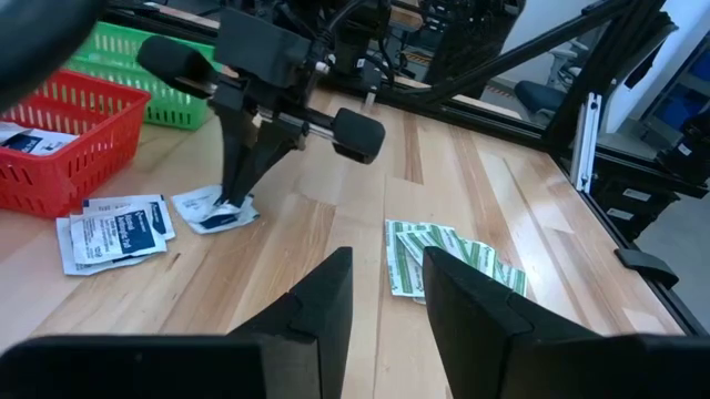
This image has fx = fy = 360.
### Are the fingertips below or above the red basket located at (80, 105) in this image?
In the image, the fingertips are below the red basket located at (80, 105).

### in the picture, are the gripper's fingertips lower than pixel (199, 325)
No.

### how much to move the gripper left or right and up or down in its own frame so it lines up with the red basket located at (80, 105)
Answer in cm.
The sideways and vertical offset from the gripper's axis to the red basket located at (80, 105) is 23.4cm left and 3.1cm up.

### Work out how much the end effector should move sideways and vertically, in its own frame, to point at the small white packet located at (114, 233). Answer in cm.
The sideways and vertical offset from the gripper's axis to the small white packet located at (114, 233) is 16.9cm left and 4.3cm down.

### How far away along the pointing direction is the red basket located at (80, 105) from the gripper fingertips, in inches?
Approximately 7.8in.

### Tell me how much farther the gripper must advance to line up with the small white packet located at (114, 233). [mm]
Approximately 115mm.

